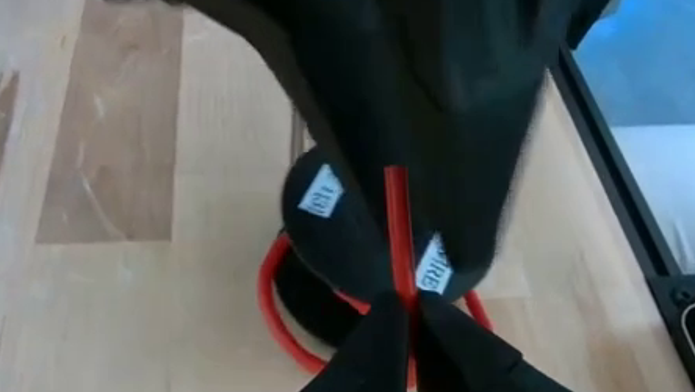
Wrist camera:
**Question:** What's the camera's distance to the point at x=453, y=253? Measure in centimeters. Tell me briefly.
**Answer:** Looking through the camera, the point at x=453, y=253 is about 9.8 cm away.

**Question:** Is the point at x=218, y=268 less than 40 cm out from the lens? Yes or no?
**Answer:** yes

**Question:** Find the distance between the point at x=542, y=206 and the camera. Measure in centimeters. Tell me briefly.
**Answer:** Along the camera's viewing axis, the point at x=542, y=206 is 21.4 cm out.

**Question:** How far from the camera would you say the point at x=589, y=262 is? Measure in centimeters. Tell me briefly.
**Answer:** Measured from the camera, the point at x=589, y=262 is 20.2 cm away.

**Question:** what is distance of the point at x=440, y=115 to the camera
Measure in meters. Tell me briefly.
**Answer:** Along the camera's viewing axis, the point at x=440, y=115 is 0.085 m out.

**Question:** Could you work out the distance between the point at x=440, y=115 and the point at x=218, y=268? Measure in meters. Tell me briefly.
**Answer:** Straight-line distance, the point at x=440, y=115 to the point at x=218, y=268: 0.115 m.

